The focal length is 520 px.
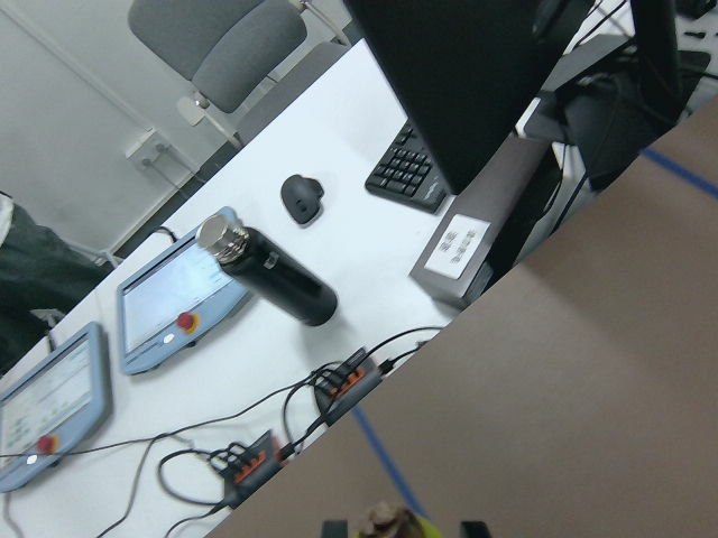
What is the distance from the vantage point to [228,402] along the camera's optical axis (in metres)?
0.779

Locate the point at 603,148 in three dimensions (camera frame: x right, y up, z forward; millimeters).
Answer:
(289, 141, 614)

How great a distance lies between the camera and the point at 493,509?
435 mm

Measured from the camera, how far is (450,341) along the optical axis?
525 mm

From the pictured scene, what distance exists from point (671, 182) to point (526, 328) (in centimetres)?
19.6

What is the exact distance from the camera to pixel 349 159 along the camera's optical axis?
2.985 ft

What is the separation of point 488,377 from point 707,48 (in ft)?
1.668

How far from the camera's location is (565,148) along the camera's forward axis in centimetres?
68.8

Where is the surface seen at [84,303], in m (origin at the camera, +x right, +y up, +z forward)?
(-0.599, -0.079, 1.129)

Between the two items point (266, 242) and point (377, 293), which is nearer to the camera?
point (266, 242)

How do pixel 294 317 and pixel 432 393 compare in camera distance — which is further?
pixel 294 317

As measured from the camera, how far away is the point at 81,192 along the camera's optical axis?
228.4 cm

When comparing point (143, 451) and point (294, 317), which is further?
point (143, 451)

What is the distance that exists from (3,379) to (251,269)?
856 mm

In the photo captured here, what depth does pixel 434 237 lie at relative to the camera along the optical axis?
25.53 inches

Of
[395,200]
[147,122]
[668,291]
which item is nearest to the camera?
[668,291]

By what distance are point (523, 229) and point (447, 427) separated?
0.271 meters

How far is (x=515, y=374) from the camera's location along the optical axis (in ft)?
1.568

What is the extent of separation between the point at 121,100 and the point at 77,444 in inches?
66.77

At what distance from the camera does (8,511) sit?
0.915 meters

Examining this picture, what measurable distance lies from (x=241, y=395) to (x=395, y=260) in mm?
305

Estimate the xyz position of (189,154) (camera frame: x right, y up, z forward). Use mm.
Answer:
(-806, 536, 2451)

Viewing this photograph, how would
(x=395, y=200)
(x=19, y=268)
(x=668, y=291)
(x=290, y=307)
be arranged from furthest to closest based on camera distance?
(x=19, y=268) → (x=395, y=200) → (x=290, y=307) → (x=668, y=291)
